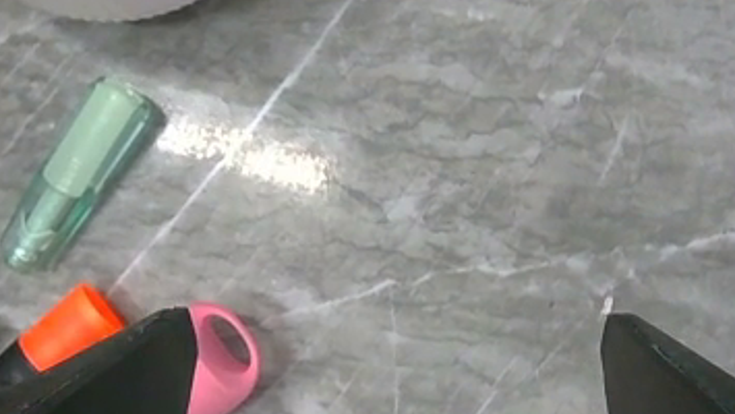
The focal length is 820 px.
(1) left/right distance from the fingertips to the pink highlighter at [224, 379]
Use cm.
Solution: Estimate: 6.4 centimeters left.
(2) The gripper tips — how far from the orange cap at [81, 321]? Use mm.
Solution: About 203 millimeters straight-line.
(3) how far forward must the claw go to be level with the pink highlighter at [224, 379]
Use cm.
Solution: Approximately 6.1 centimeters.
